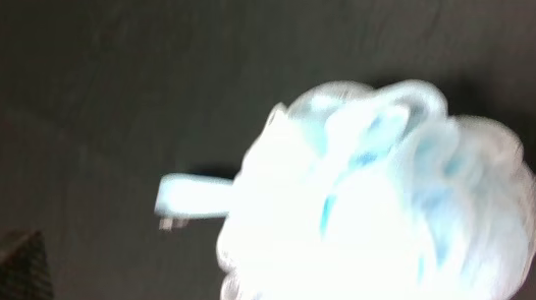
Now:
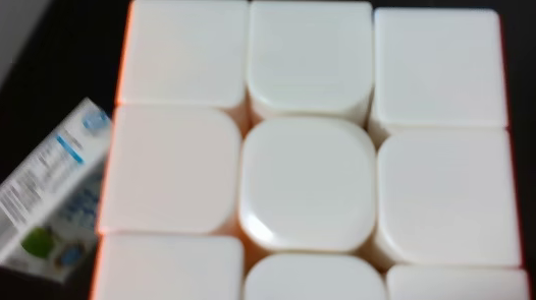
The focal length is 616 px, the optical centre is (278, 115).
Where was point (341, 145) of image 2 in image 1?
out of view
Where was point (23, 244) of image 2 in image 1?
out of view
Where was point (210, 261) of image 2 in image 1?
out of view
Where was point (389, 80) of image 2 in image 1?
out of view
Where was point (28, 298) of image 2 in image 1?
out of view
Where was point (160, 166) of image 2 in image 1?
out of view
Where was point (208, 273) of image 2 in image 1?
out of view
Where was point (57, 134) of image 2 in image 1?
out of view
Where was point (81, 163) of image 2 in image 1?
out of view
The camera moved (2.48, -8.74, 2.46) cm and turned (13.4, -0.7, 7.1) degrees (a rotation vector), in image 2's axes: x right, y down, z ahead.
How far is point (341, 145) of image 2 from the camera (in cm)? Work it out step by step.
Same point in image 1: out of view, so can't triangulate
Estimated depth ≈ 8.4 cm
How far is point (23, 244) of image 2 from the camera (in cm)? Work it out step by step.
Same point in image 1: out of view, so can't triangulate
Estimated depth ≈ 36.1 cm
